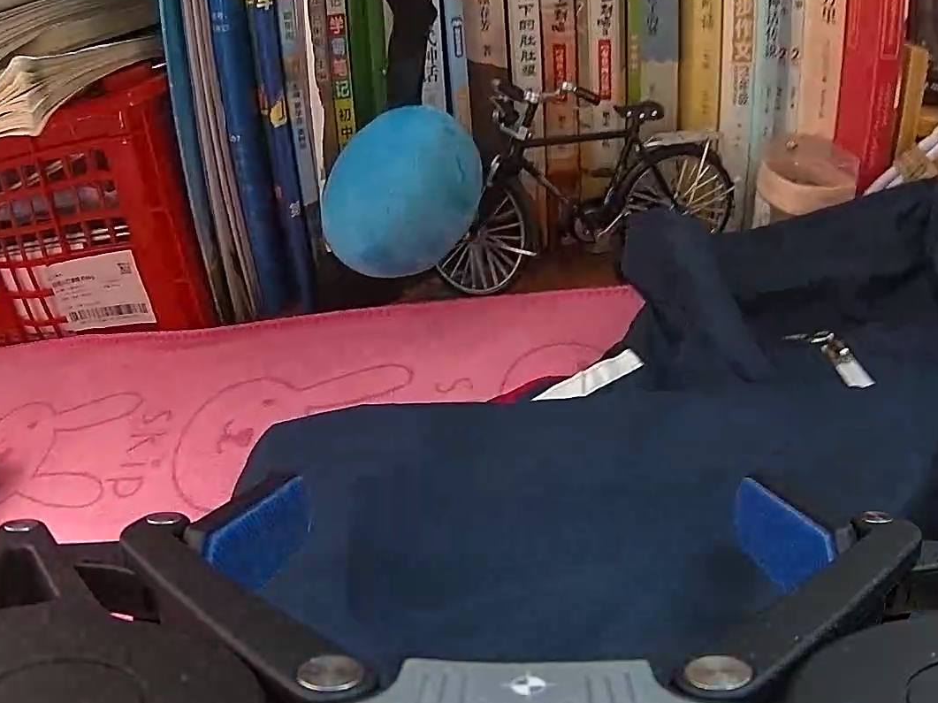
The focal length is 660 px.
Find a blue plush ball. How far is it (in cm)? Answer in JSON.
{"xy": [404, 187], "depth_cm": 25.9}
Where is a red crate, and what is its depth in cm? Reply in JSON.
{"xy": [89, 187], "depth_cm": 25.7}
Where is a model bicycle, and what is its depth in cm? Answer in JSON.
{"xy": [679, 176], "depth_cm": 32.6}
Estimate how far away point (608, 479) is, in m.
0.188
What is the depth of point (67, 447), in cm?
23.4
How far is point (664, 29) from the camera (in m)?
0.316
